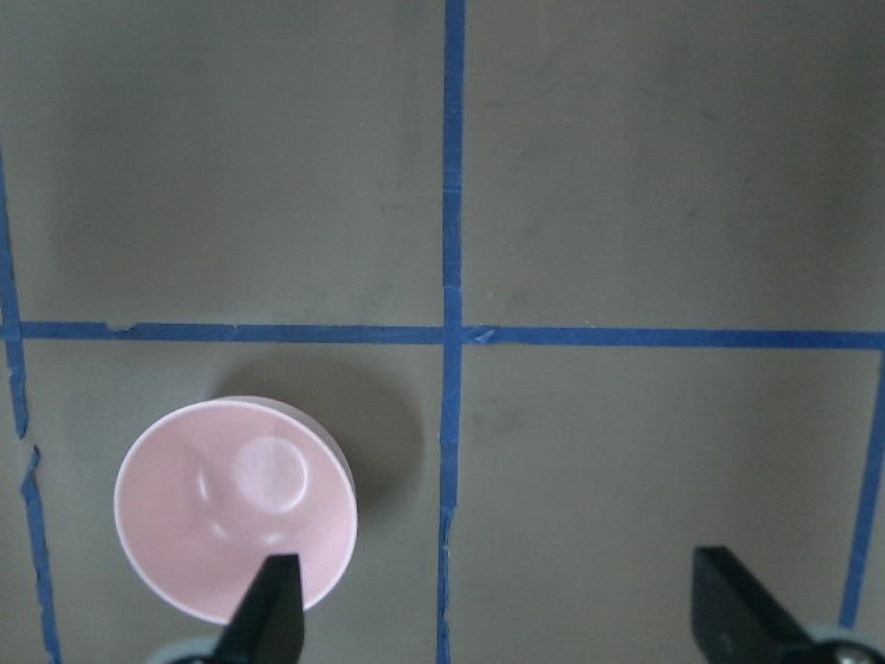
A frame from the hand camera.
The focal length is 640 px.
If you want to line up with the small pink bowl at (x=235, y=480), is it a left or a right move?
Answer: left
What is the forward (approach-axis) distance from the jaw tips to the small pink bowl at (x=235, y=480) (inches)?
Answer: 7.9 in
